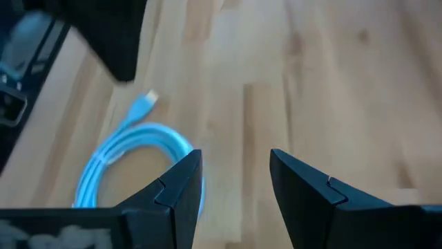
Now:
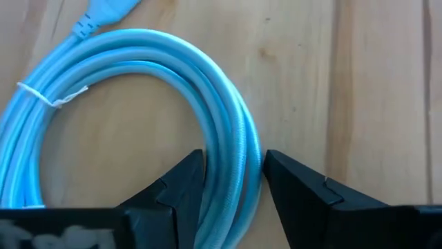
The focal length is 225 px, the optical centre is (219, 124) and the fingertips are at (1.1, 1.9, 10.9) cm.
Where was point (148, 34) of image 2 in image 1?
[154, 125]
